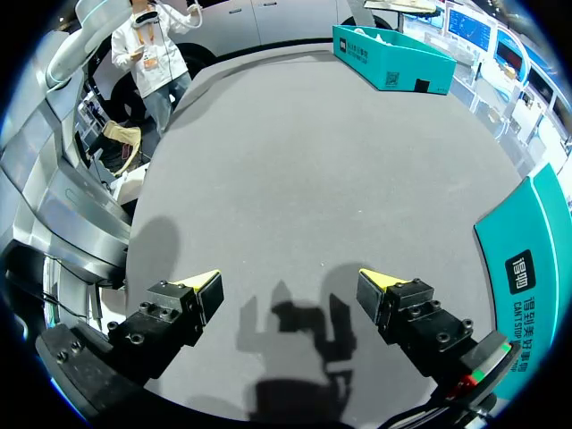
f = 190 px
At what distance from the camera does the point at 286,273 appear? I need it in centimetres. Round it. It's about 22 centimetres away.
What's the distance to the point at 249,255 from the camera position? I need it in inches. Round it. That's 9 inches.
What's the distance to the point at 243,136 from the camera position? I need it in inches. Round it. It's about 14 inches away.
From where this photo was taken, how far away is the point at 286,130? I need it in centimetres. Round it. About 34 centimetres.
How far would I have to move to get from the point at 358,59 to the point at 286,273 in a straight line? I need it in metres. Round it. Best guess: 0.60 metres.
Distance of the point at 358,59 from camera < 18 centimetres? no
